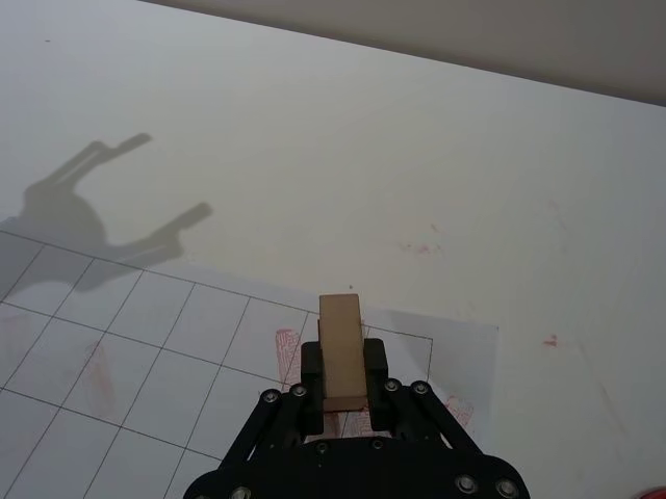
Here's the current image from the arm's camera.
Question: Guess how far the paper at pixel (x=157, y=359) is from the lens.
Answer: 20.3 cm

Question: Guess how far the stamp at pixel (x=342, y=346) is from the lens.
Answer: 16.5 cm

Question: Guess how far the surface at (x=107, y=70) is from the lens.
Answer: 30.5 cm

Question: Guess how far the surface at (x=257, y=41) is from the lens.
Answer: 32.7 cm

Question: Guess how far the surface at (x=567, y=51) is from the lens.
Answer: 31.3 cm

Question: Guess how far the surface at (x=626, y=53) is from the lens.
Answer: 29.9 cm

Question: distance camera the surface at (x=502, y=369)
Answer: 19.7 cm

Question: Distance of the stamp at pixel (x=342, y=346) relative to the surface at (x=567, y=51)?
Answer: 30.0 cm

